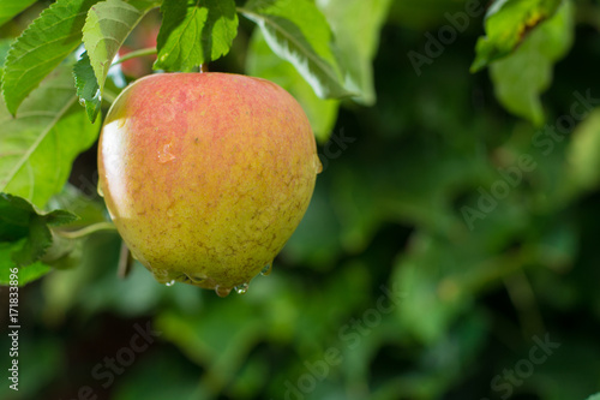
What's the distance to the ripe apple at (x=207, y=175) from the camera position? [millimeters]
332 mm
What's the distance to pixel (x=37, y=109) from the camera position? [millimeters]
377 mm
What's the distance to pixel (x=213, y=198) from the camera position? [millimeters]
334 mm
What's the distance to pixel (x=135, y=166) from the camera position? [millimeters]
339 mm
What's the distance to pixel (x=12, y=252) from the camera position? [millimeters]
365 mm
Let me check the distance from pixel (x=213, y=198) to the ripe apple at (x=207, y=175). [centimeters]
0.8 cm
